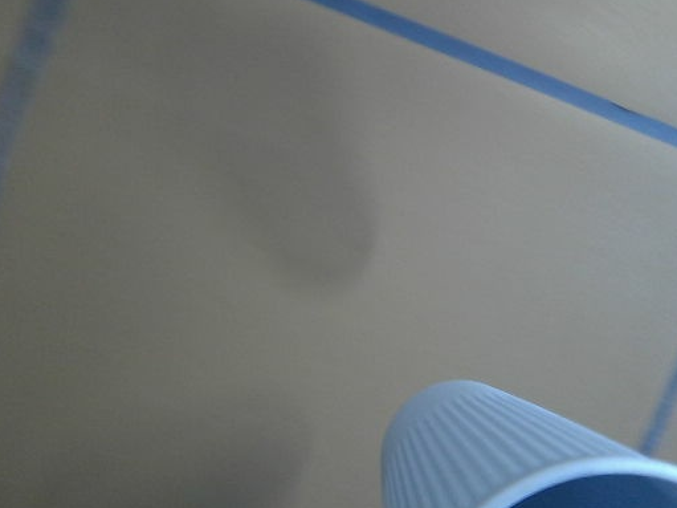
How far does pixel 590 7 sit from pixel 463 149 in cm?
10.2

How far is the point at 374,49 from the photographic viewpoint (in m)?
0.319

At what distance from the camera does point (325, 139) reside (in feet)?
1.058

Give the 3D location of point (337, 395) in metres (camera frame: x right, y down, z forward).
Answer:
(-0.001, 0.078, 0.341)

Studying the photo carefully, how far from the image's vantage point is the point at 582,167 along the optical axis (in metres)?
0.338

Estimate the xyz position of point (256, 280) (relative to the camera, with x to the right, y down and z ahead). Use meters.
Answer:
(-0.044, 0.014, 0.329)

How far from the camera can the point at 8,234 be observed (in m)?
0.313

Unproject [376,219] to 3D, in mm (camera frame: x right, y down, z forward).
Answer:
(21, -19, 331)

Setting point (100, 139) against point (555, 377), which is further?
point (555, 377)

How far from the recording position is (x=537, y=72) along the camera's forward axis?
329 millimetres

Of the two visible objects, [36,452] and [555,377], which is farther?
[555,377]

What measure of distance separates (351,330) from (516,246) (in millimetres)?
103

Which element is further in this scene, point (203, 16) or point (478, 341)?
point (478, 341)

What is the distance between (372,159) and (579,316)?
14.9 centimetres

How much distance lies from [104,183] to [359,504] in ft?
0.732

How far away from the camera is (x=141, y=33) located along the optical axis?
1.007 feet

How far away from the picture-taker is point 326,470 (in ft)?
1.133

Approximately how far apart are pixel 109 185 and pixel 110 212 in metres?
0.014

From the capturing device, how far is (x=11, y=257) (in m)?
0.314

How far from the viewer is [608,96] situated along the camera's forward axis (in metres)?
0.334

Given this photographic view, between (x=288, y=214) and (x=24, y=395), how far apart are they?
16.6 cm
